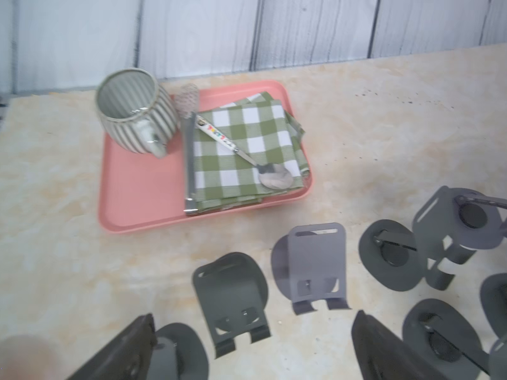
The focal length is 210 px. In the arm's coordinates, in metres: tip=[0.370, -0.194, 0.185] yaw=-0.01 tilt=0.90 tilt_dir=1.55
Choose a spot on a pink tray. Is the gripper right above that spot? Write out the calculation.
Pink tray: pixel (134, 197)
Spot straight below the gripper: (247, 311)
Gap right in the picture ~ -0.160 m
Gap up in the picture ~ 0.138 m
Picture right, in the arm's axes = (cos(yaw), sin(yaw)) = (cos(-0.01), sin(-0.01)) = (1.000, -0.010)
Picture up, in the arm's axes = (-sin(yaw), cos(yaw)) = (0.010, 1.000)
Move = gap right * picture right + gap up * picture up = -0.160 * (1.000, -0.010) + 0.138 * (0.010, 1.000) = (-0.159, 0.140) m
Target = tip + move = (0.370, -0.194) + (-0.159, 0.140) = (0.211, -0.054) m
Length of the move = sqrt((-0.159)**2 + 0.140**2) = 0.212 m
Lined up (within 0.02 m)? 0.212 >= 0.02, so no
